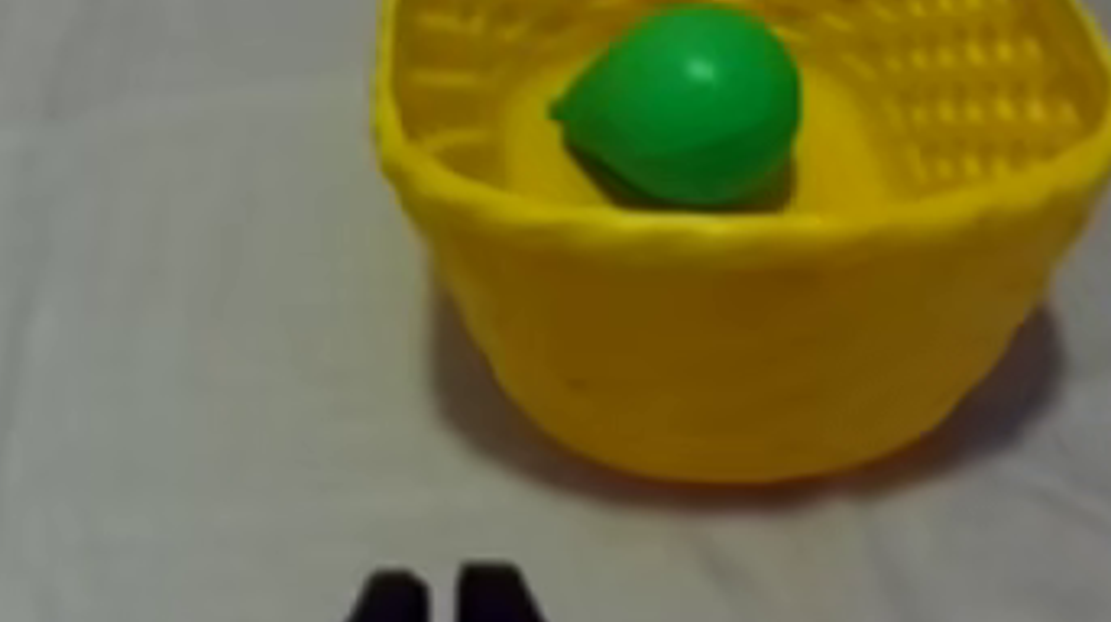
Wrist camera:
Considering true physical size, which is larger: the yellow basket seen at (x=759, y=370) or the green pear?
Answer:
yellow basket
How do I get the green pear seen at (x=685, y=98) to the location of the yellow basket seen at (x=759, y=370)? Answer in camera directions: left/right, up/down, forward/back. Answer in cm. Count right and up and forward as positive.
Answer:
0.2, -7.6, -9.1
